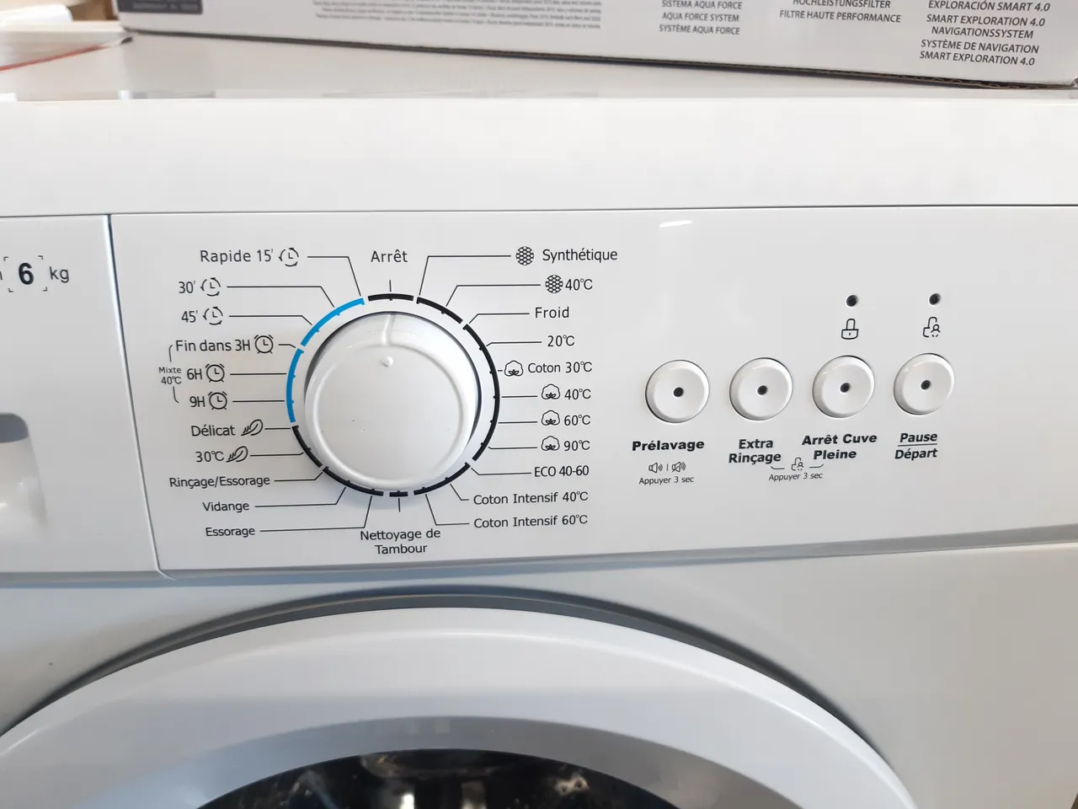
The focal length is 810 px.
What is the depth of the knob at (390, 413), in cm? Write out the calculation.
Edge pixels: (303, 402), (480, 402)
Physical span: about 5.5 cm
Span in pixels = 480 - 303 = 177 px
Depth = focal length * physical span / span in pixels = 810 * 5.5 / 177 = 25.2 cm
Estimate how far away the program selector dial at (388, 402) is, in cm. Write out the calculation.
Edge pixels: (291, 402), (482, 402)
Physical span: about 5.9 cm
Span in pixels = 482 - 291 = 191 px
Depth = focal length * physical span / span in pixels = 810 * 5.9 / 191 = 25.0 cm
